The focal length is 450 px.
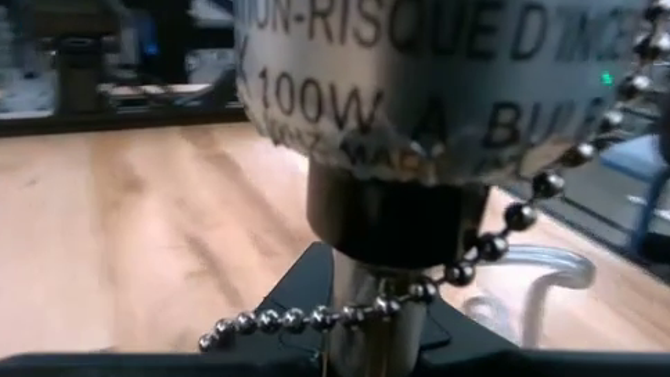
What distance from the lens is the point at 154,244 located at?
0.27 meters

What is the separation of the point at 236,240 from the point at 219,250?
16mm

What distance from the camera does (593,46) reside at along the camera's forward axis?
0.169ft

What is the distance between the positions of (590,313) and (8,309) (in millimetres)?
323

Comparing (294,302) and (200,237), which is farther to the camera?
(200,237)

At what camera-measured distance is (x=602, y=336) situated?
0.869 feet

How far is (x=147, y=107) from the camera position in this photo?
1.454 feet

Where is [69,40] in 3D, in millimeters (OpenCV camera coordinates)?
(-256, -142, 409)

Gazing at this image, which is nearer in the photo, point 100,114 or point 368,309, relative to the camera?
point 368,309

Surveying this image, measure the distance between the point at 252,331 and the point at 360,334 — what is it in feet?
0.05

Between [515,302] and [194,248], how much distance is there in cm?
19.7

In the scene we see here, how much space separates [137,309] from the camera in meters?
0.22

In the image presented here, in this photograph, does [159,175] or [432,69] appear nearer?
[432,69]

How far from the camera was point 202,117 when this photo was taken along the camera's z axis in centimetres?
45.8

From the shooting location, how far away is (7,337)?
0.19 meters

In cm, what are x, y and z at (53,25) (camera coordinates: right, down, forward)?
(-27.2, -15.7, 40.8)

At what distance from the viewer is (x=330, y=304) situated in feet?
0.22
